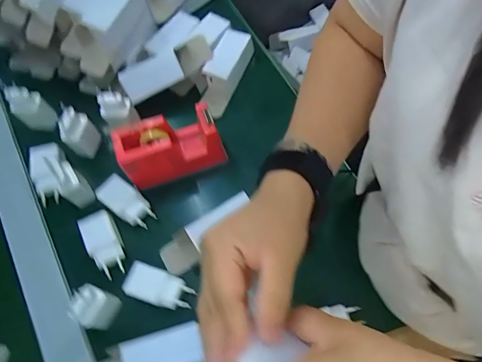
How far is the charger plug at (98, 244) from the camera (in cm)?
47.5
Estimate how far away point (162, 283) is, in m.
0.45
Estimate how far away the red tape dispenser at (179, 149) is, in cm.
49.8
